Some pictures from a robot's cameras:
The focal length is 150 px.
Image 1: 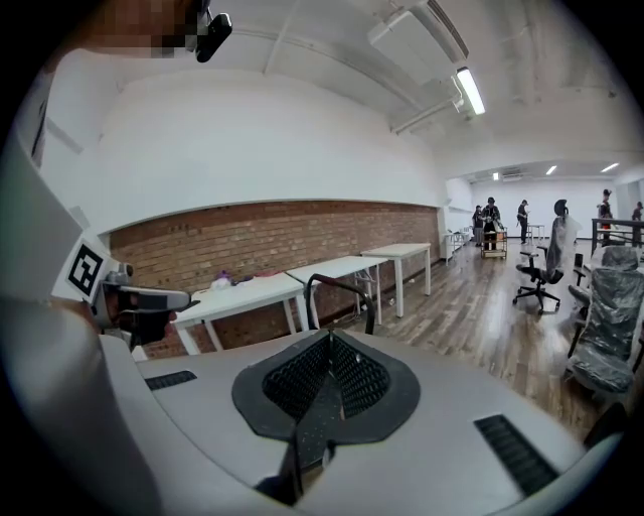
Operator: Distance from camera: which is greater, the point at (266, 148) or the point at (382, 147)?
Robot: The point at (382, 147).
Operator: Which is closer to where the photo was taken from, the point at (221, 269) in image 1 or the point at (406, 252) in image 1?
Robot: Looks like the point at (221, 269) in image 1.
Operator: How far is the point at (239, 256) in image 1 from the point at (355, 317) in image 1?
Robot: About 1.45 m.
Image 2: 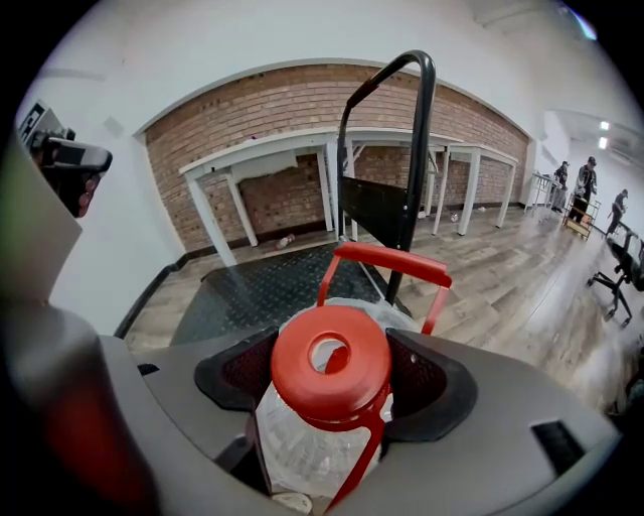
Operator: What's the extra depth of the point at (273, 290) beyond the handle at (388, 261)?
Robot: The gap is 0.48 m.
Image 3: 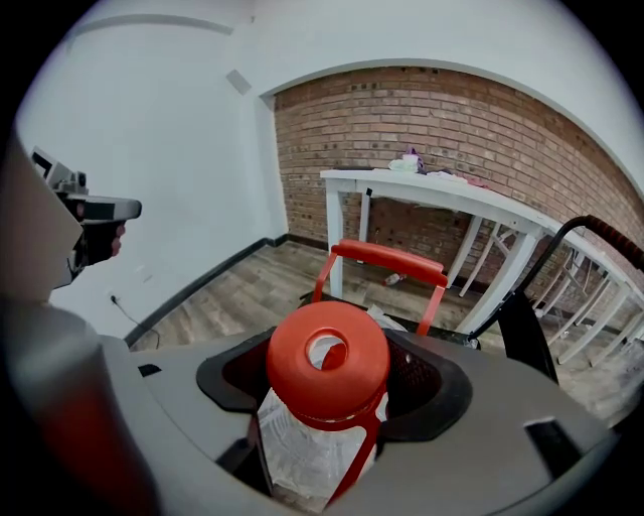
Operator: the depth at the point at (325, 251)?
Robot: Roughly 1.47 m.
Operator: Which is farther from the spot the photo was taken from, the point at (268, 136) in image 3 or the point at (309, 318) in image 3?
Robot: Looks like the point at (268, 136) in image 3.
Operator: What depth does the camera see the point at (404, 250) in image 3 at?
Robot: 1.10 m from the camera.
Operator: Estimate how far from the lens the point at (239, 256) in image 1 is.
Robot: Roughly 1.23 m.
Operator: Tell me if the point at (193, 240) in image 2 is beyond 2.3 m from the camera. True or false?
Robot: False.
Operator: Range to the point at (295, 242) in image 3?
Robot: Roughly 1.63 m.
